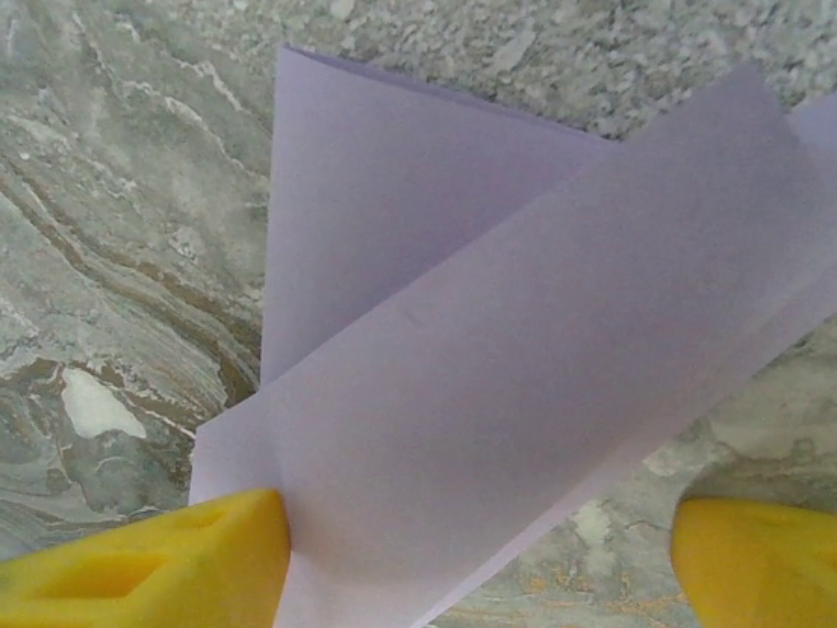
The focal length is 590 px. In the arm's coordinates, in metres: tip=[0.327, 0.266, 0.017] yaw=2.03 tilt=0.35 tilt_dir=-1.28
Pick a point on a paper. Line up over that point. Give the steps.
Paper: at (512, 297)
Going straight down, the gripper lands at: (493, 515)
Gap right in the image ≈ 0.004 m
Gap up in the image ≈ 0.037 m
Image right, in the arm's axes = (cos(yaw), sin(yaw)) = (cos(2.03), sin(2.03)) = (-0.443, 0.896)
Image up, in the arm's axes = (-sin(yaw), cos(yaw)) = (-0.896, -0.443)
Move = gap right × image right + gap up × image up = 0.004 × (-0.443, 0.896) + 0.037 × (-0.896, -0.443) = (-0.035, -0.013) m
Target = tip + move = (0.327, 0.266) + (-0.035, -0.013) = (0.292, 0.253) m
Distance to move = √((-0.035)² + (-0.013)²) = 0.037 m
Already lined up (within 0.02 m)? 0.037 ≥ 0.02, so no
